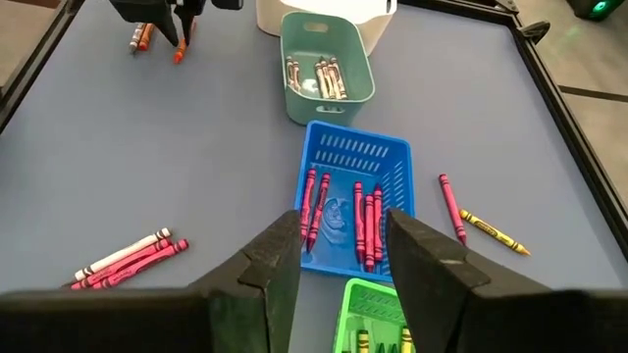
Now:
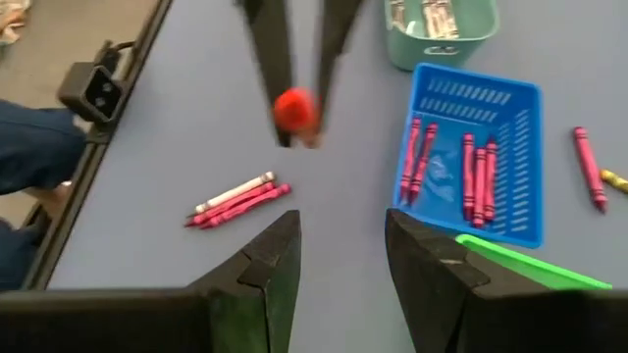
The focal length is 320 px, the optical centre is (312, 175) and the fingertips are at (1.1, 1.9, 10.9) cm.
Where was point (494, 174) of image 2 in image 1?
[380, 218]
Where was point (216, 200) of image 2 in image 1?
[100, 263]
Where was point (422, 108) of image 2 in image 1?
[317, 160]
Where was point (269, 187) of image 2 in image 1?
[164, 245]
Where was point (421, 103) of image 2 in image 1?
[316, 155]
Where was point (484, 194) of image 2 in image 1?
[373, 237]
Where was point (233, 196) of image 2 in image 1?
[121, 258]
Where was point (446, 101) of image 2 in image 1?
[337, 153]
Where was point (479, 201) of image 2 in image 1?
[369, 244]
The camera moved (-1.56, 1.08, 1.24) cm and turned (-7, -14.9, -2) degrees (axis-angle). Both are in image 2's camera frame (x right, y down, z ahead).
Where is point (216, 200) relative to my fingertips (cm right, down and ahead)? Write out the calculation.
In image 1: (100, 263)
Lens distortion: small, but the shift is too small to rely on once the turn is undone
Depth ~ 29.7 cm
Right of the camera = (x - centre x) * depth / focal length = (216 - 312) * 29.7 / 320 = -8.9 cm
Down from the camera = (y - centre y) * depth / focal length = (200 - 175) * 29.7 / 320 = 2.3 cm
Offset = (right, down, depth) - fingertips = (-8.9, 2.3, 29.7) - (1.1, 1.9, 10.9) = (-10.0, 0.4, 18.8) cm
Between the fingers? no
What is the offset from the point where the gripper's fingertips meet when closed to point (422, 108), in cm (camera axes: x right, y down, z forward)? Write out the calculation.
In image 1: (317, 160)
Lens distortion: small, but the shift is too small to rely on once the turn is undone
Depth ~ 33.3 cm
Right of the camera = (x - centre x) * depth / focal length = (422 - 312) * 33.3 / 320 = 11.4 cm
Down from the camera = (y - centre y) * depth / focal length = (108 - 175) * 33.3 / 320 = -7.0 cm
Offset = (right, down, depth) - fingertips = (11.4, -7.0, 33.3) - (1.1, 1.9, 10.9) = (10.3, -8.9, 22.4) cm
Between the fingers? no
